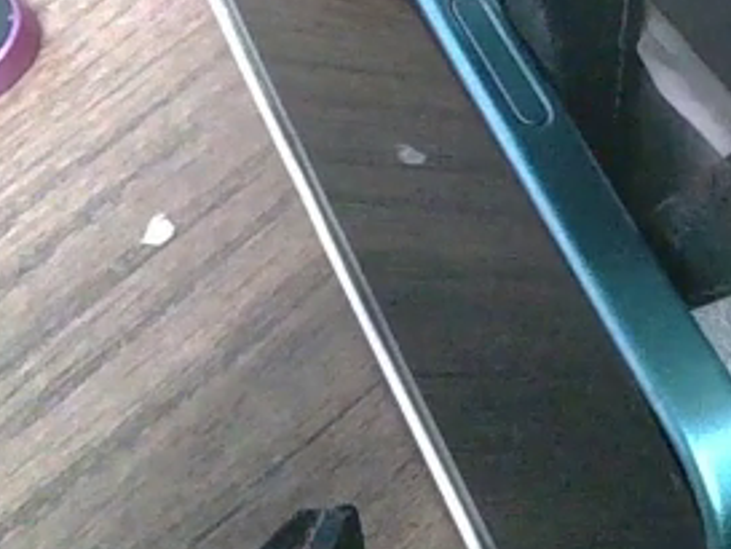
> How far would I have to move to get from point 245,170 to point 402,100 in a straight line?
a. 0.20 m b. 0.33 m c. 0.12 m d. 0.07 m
d
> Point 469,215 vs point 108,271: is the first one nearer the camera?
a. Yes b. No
a
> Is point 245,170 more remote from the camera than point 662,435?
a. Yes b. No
a
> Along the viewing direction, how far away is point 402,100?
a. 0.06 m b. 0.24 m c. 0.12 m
c
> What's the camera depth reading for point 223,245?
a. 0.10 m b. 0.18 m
b
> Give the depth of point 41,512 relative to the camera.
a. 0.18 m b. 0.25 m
a
